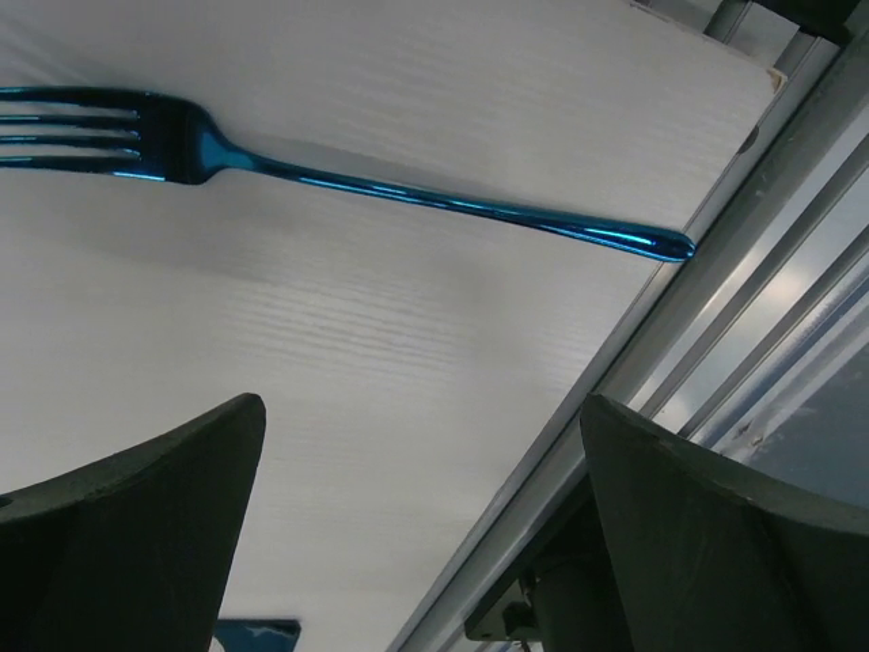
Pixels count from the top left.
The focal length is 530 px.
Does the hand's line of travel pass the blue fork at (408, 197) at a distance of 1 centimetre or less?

No

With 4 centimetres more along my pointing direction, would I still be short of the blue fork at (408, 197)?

Yes

